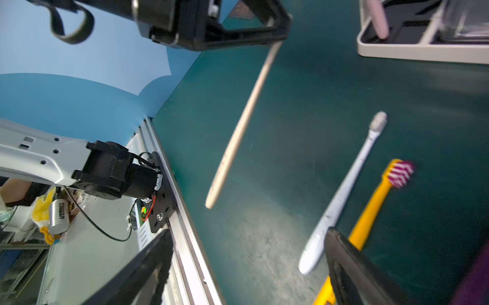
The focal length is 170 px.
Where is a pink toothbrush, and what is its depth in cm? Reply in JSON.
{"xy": [378, 18], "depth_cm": 20.4}
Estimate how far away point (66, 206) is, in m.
0.602
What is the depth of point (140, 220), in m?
0.371
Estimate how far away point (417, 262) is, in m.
0.144
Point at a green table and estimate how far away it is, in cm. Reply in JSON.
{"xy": [291, 92], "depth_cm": 29.2}
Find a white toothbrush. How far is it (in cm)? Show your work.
Position in the image: (342, 195)
Opposite edges: (302, 273), (383, 111)
Size in pixels = √((383 - 302)² + (273 - 111)²) = 181 px
True size ≈ 18.8 cm
Distance from the camera = focal length · true size / size in pixels = 170 · 18.8 / 181 = 17.7 cm
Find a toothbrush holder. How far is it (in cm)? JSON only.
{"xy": [396, 52], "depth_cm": 21.3}
